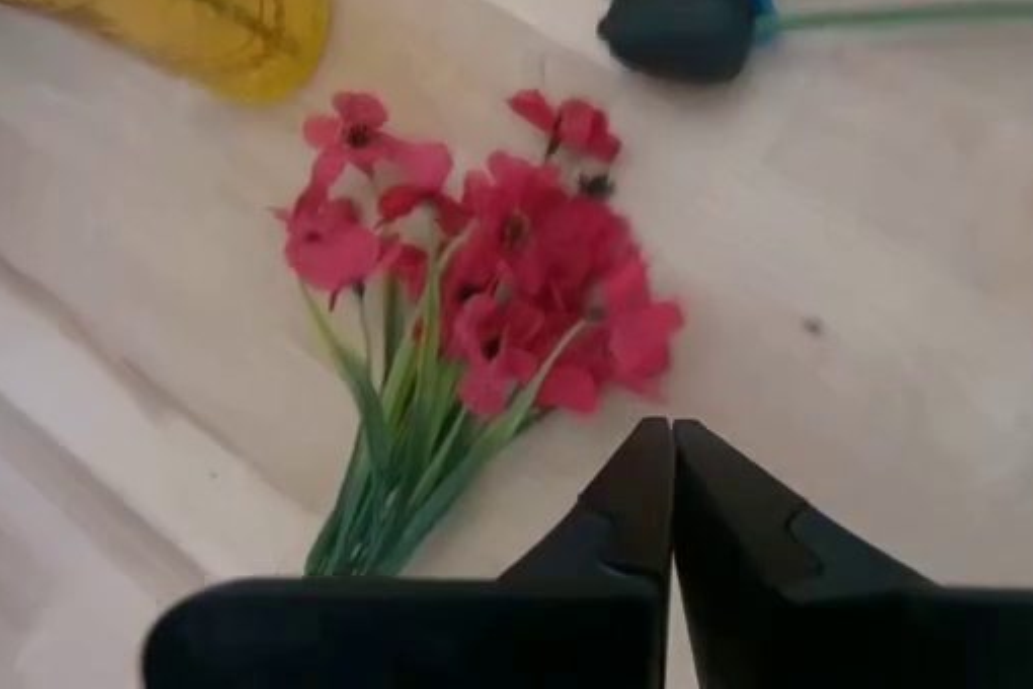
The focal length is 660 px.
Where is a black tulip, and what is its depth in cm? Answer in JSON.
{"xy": [675, 29], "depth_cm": 18.4}
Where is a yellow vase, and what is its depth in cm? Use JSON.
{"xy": [225, 17], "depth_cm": 20.3}
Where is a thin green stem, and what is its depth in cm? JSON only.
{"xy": [900, 17], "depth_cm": 19.8}
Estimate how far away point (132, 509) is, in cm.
25.8
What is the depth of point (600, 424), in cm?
21.8
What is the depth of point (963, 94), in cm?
19.5
